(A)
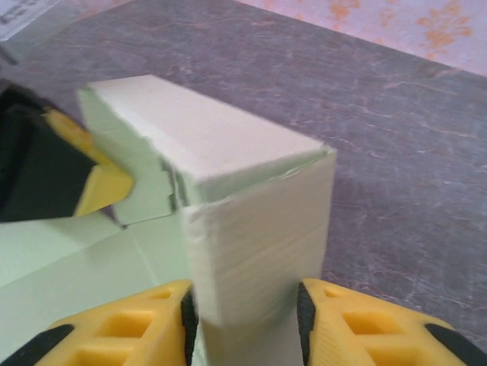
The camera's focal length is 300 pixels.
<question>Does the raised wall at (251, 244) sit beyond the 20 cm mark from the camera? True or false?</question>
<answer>False.</answer>
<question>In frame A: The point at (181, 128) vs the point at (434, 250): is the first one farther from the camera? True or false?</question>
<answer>False.</answer>
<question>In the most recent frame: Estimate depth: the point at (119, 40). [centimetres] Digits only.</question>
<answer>46.3</answer>
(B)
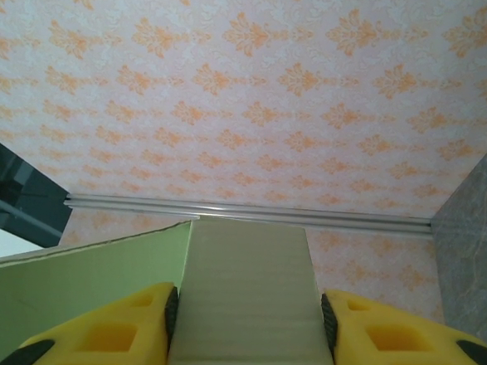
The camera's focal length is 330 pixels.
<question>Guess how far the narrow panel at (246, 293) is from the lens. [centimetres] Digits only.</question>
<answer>8.4</answer>
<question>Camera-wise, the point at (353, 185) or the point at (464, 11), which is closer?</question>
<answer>point at (464, 11)</answer>
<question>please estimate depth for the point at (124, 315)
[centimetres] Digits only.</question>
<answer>7.2</answer>
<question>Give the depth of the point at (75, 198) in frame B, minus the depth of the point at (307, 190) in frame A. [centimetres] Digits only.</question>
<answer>85.5</answer>
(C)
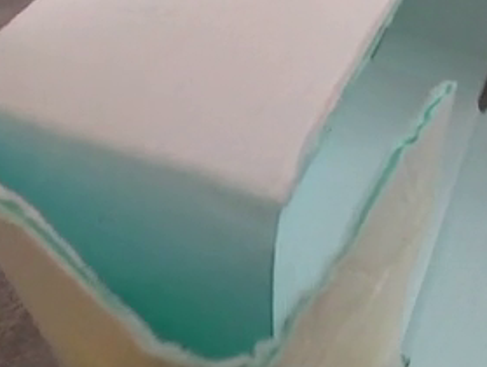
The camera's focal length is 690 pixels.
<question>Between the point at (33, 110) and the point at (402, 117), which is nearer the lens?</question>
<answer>point at (33, 110)</answer>
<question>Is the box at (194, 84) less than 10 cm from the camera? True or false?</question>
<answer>True.</answer>
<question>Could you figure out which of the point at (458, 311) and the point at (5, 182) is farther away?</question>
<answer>point at (458, 311)</answer>
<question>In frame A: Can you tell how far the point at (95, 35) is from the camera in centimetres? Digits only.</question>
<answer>47.9</answer>
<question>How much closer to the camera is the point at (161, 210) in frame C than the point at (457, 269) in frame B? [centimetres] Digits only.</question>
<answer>48.2</answer>
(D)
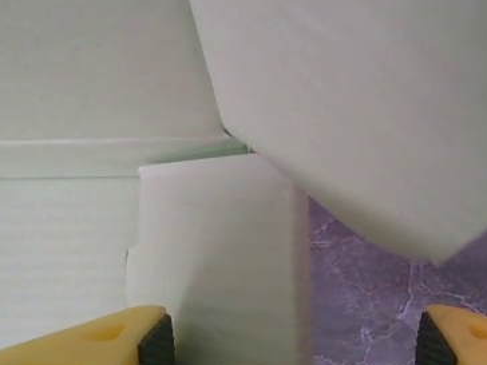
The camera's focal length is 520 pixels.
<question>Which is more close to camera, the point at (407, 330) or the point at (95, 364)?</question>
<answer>point at (95, 364)</answer>
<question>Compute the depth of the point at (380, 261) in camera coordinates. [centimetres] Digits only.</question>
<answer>21.9</answer>
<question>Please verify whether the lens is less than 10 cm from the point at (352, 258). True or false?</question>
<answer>False.</answer>
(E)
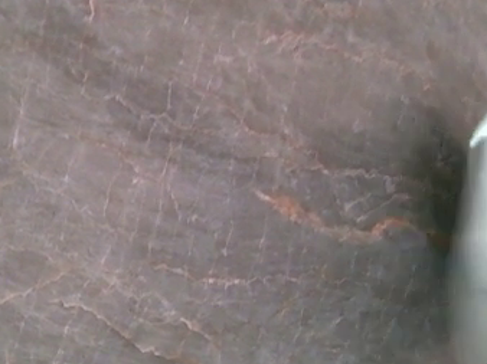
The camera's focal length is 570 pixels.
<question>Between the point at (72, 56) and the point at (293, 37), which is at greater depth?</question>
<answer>point at (293, 37)</answer>
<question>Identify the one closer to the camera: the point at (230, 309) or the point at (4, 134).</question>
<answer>point at (4, 134)</answer>
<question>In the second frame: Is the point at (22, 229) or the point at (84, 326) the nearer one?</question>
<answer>point at (84, 326)</answer>
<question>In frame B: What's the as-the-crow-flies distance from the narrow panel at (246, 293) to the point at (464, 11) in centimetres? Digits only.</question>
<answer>38.1</answer>
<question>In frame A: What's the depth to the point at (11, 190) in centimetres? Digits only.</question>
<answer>15.4</answer>
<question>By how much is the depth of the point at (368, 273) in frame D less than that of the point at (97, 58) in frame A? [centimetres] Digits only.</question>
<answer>20.5</answer>
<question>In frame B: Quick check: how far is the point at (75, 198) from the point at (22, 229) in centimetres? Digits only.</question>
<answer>192.0</answer>
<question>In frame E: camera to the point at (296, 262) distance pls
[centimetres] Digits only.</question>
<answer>33.5</answer>
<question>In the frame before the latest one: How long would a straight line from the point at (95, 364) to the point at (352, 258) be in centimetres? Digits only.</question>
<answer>16.7</answer>
